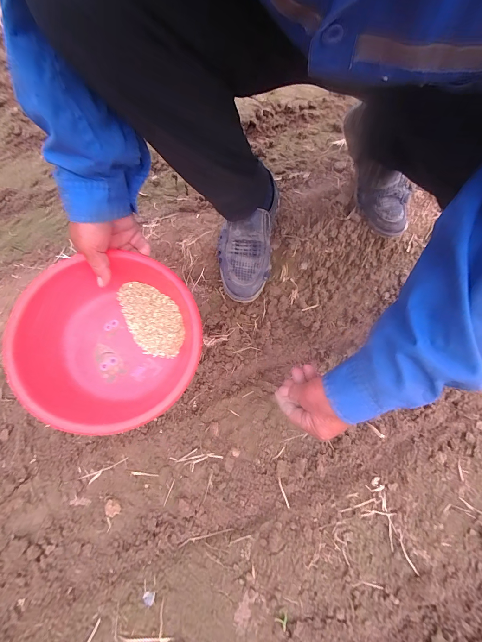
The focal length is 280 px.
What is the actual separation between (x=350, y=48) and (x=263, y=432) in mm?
552

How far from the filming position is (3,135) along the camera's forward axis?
0.884m

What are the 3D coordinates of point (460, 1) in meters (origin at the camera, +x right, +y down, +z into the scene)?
(0.133, -0.194, 0.165)

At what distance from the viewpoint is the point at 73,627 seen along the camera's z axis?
47.3cm

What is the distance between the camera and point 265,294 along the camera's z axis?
0.607 m

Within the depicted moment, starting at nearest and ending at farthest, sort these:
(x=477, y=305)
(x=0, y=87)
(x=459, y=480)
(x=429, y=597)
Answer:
(x=477, y=305)
(x=429, y=597)
(x=459, y=480)
(x=0, y=87)

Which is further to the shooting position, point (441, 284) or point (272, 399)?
point (272, 399)

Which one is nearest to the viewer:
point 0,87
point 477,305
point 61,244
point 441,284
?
point 477,305

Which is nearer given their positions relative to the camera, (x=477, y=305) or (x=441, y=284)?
(x=477, y=305)

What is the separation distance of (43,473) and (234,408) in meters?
0.382

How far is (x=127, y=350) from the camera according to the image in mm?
472

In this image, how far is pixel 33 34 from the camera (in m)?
0.243

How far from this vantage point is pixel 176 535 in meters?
0.516

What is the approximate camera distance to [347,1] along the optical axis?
165 mm

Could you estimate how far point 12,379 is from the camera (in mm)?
369

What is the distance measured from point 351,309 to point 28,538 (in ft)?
2.429

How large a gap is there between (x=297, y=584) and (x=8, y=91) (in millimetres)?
1593

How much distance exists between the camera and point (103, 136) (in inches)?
12.65

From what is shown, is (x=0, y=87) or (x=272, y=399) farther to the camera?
(x=0, y=87)

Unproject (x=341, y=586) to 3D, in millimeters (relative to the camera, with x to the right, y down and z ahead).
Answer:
(164, 432, 476)

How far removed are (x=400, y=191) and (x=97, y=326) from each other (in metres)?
0.654

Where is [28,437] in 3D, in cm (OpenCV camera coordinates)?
(-42.3, 23.1, 57.8)

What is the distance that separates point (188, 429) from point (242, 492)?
0.499ft
